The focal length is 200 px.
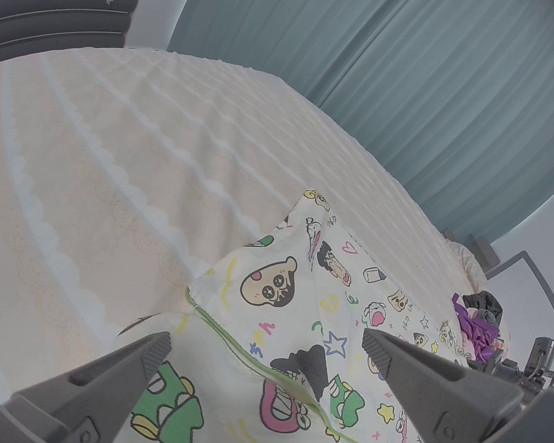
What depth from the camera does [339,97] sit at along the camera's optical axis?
1232 mm

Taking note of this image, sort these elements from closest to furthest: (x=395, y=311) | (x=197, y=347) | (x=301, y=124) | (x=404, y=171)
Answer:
(x=197, y=347), (x=395, y=311), (x=301, y=124), (x=404, y=171)

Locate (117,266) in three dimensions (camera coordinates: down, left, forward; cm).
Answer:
(2.8, 10.4, 10.9)

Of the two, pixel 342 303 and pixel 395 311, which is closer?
pixel 342 303

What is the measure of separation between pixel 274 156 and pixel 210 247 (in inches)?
8.71

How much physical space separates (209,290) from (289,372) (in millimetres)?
81

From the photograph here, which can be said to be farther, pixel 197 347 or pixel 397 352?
pixel 197 347

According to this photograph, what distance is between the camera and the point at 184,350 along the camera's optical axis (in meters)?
0.098

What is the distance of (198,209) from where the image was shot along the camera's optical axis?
17.7cm

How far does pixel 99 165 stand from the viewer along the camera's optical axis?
14.2cm

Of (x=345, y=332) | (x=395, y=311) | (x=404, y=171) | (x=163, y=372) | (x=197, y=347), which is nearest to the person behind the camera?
(x=163, y=372)

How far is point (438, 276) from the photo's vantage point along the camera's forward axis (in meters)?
0.516

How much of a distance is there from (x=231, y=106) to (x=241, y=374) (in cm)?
44.0

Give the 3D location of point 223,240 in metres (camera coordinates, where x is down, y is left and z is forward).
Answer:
(0.017, 0.046, 0.172)

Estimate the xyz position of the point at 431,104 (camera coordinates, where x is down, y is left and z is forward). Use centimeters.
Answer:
(-75.2, -97.8, 101.9)

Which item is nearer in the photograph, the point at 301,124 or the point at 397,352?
the point at 397,352

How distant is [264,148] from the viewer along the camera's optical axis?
1.101 ft

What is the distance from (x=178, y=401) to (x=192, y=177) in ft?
0.622

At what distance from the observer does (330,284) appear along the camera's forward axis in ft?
0.699

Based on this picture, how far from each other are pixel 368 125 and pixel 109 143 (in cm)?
145.1

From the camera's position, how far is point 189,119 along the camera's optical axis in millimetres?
265

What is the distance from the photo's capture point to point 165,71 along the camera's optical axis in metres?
0.344

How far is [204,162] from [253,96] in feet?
1.326
